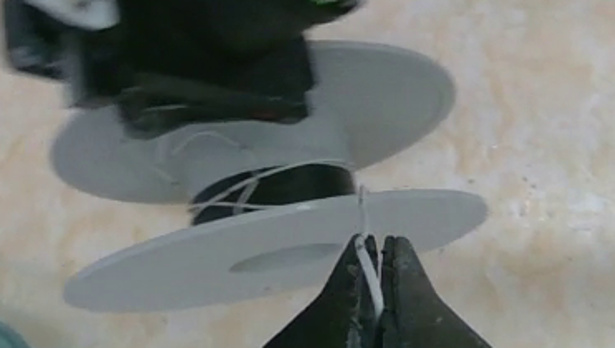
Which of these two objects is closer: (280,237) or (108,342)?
(280,237)

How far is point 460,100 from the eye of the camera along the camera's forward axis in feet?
1.689

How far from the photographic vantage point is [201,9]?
20.0cm

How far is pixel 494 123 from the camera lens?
503 mm

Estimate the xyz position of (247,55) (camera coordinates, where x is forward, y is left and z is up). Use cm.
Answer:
(21.7, 1.7, 3.6)

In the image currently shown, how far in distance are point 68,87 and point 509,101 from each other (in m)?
0.377

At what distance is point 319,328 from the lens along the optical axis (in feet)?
0.316

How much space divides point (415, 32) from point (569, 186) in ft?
0.539

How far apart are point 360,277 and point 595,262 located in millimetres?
386

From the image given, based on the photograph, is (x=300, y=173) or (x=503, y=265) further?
(x=503, y=265)

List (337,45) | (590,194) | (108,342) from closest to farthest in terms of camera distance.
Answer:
(337,45) < (590,194) < (108,342)

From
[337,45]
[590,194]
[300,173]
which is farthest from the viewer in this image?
[590,194]

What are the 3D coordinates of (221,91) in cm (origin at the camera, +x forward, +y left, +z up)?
(21.6, 2.5, 2.4)

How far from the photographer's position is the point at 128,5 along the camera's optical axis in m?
0.196

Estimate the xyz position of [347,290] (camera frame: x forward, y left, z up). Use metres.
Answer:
(0.112, -0.006, -0.018)

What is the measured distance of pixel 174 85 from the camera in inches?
7.99

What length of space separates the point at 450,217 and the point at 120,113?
15.2 centimetres

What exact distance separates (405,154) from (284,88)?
0.288 meters

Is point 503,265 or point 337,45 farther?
point 503,265

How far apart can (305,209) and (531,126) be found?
263 mm

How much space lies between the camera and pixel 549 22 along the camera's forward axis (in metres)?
0.516

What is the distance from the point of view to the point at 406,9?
21.56 inches

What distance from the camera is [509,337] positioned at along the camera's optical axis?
45.7 centimetres
